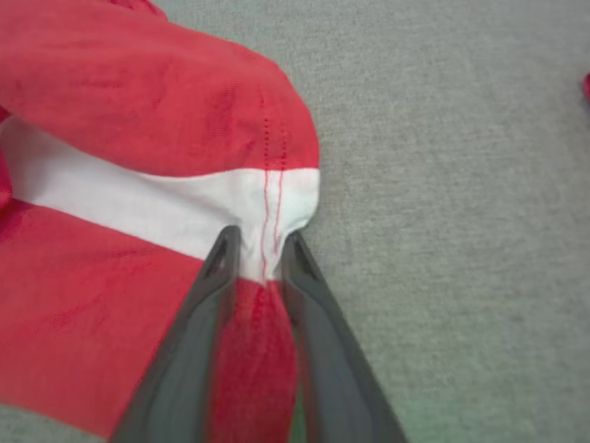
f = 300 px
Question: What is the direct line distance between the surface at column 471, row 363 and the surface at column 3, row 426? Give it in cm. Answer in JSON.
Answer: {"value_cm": 13.7}

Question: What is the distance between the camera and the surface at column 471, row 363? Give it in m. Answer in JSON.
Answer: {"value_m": 0.086}

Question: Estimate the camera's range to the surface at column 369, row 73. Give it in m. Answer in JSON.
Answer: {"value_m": 0.131}

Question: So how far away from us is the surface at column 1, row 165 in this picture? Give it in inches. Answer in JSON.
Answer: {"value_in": 3.6}

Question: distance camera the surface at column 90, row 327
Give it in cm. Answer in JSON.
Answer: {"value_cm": 8.3}

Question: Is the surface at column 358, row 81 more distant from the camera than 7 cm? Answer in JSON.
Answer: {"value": true}

